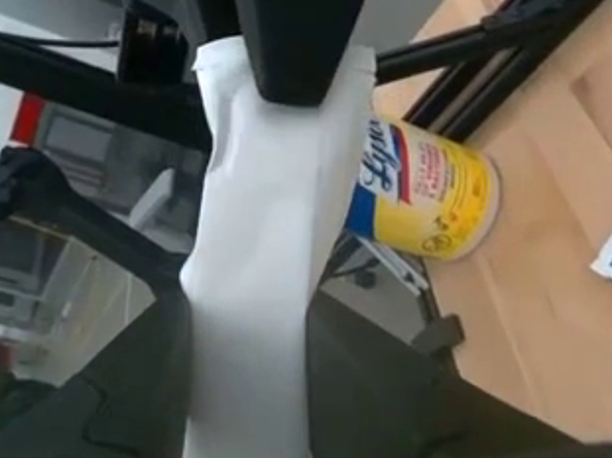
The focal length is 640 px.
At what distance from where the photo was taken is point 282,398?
0.10 m

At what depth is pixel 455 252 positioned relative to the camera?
0.59m

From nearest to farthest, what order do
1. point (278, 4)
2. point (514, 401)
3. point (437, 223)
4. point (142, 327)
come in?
point (142, 327) → point (278, 4) → point (514, 401) → point (437, 223)

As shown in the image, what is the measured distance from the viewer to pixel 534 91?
1.915 feet

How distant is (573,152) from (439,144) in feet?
0.32

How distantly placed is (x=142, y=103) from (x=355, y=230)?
22.0 cm

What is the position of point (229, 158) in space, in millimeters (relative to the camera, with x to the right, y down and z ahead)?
(-13, -12, 108)

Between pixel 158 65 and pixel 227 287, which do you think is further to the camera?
pixel 158 65

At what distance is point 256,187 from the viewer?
0.351 ft

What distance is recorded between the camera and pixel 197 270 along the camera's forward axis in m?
0.10

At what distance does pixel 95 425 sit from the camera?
2.32 inches

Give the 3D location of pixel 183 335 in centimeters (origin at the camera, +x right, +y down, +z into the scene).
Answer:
(-1.7, 1.5, 8.9)

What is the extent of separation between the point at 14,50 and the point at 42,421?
1.743 ft

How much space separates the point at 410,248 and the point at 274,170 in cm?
48.7

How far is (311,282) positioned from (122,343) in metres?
0.04

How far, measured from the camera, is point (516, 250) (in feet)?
1.81

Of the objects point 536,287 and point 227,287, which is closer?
point 227,287

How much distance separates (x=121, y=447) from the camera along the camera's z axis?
55mm

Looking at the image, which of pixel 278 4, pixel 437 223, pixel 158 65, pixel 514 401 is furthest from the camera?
pixel 437 223

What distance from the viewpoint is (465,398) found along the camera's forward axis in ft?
0.24

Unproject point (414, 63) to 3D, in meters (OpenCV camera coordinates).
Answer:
(0.090, -0.142, 0.569)

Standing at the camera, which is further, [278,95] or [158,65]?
[158,65]

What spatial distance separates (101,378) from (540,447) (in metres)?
0.04
